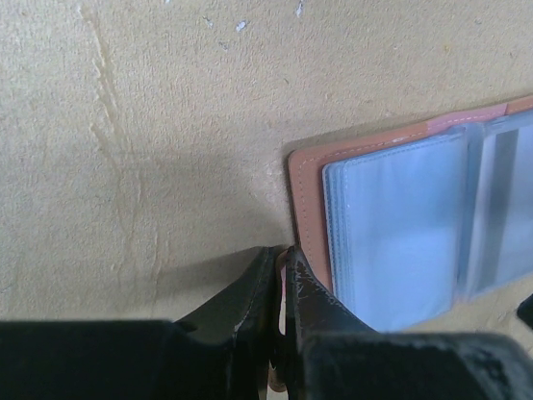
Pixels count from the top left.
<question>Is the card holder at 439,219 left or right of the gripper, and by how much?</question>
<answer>right: 6.9 centimeters</answer>
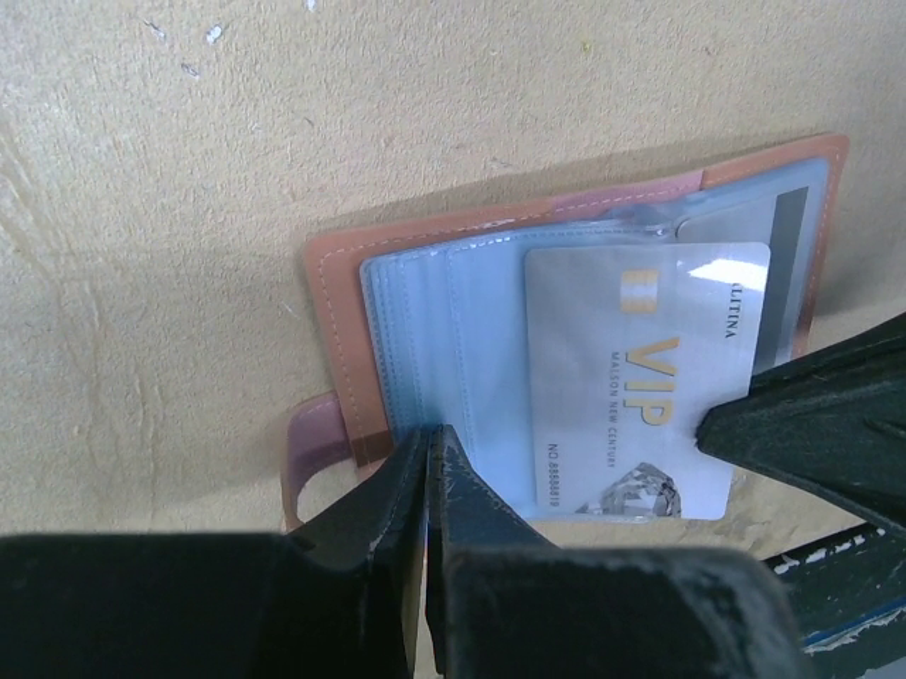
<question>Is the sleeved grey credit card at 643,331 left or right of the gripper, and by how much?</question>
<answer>right: 5.3 centimeters</answer>
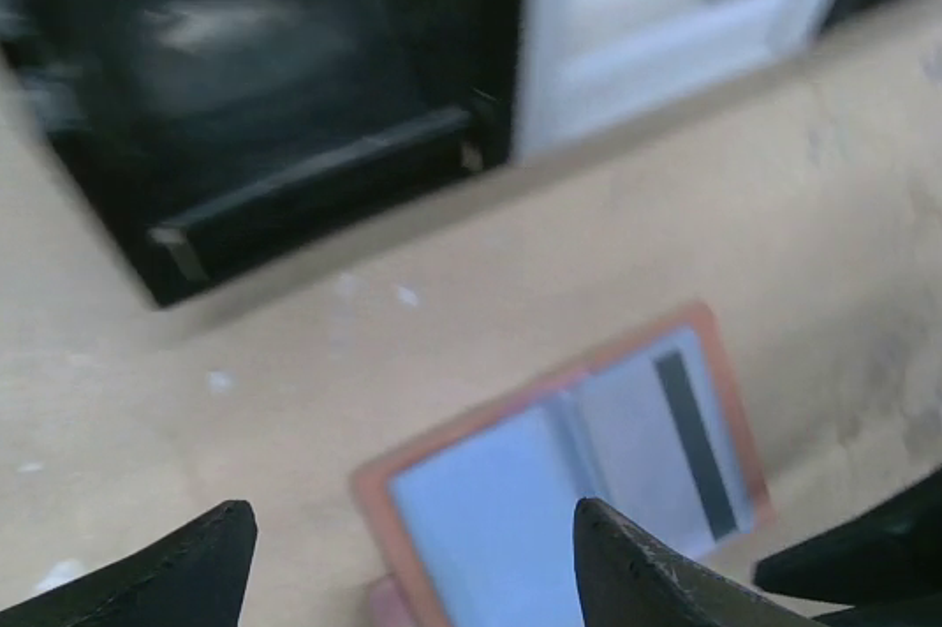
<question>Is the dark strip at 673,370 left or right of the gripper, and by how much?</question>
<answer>right: 10.0 centimeters</answer>
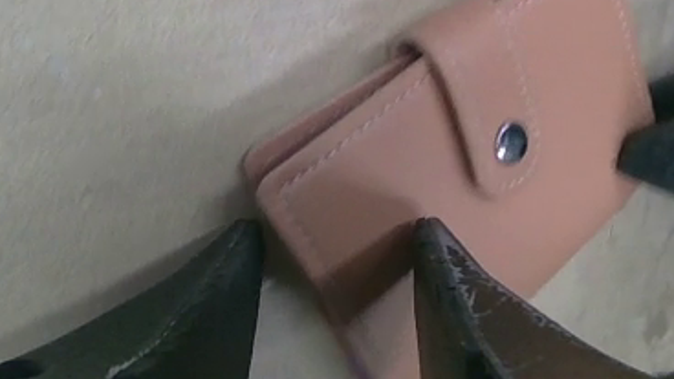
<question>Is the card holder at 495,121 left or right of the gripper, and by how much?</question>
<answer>right: 3.4 centimeters</answer>
